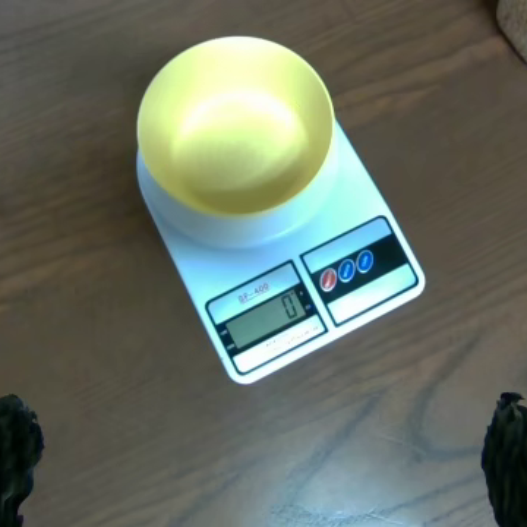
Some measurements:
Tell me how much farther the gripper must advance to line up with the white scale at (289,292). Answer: 0.214 m along the approach axis.
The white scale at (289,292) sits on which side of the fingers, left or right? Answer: Right, judging by the image.
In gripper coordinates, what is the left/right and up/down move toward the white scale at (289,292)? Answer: Move 0.016 m to the right and 0.089 m down.
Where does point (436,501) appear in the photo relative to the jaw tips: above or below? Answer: In the photo, point (436,501) is below the jaw tips.
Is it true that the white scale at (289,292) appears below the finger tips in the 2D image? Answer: No.
